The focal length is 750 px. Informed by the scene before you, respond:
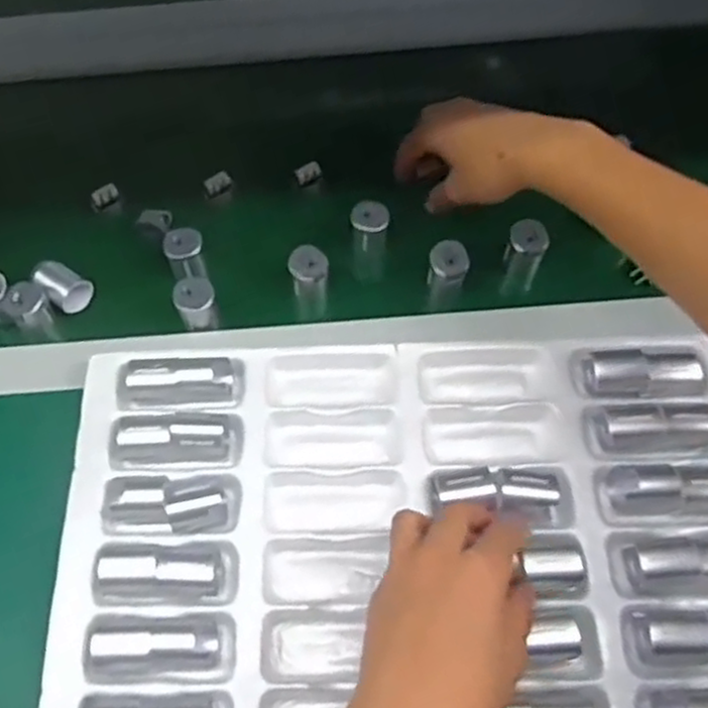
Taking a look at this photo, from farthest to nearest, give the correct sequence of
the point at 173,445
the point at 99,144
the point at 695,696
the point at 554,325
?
1. the point at 99,144
2. the point at 554,325
3. the point at 173,445
4. the point at 695,696

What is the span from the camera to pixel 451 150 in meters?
0.548

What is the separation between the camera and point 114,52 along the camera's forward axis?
74.4cm

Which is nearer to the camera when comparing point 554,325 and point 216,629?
point 216,629

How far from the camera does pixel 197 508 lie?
18.66 inches

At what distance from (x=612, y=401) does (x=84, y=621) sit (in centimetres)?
37.8

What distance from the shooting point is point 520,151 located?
50.5 centimetres

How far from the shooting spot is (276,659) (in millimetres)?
462

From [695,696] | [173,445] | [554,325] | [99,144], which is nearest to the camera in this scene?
[695,696]

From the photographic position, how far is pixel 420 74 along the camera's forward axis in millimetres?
1183

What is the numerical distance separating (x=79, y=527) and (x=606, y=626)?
1.092ft

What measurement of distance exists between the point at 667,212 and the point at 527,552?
218 millimetres

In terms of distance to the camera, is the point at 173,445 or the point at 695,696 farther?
the point at 173,445

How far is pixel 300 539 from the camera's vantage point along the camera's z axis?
18.89 inches

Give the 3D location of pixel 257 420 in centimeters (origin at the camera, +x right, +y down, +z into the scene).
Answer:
(-6.9, 4.5, 51.8)

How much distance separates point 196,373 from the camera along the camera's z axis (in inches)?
20.13

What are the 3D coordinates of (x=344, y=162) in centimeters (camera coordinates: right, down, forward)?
(-2.0, -31.6, 121.8)

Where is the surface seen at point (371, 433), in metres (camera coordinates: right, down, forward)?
(0.010, 0.055, 0.534)

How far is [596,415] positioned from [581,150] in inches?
7.06

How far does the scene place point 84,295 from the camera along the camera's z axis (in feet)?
1.885

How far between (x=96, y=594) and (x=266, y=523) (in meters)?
0.113

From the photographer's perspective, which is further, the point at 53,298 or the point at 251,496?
the point at 53,298

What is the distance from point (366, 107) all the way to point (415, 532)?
0.899 meters
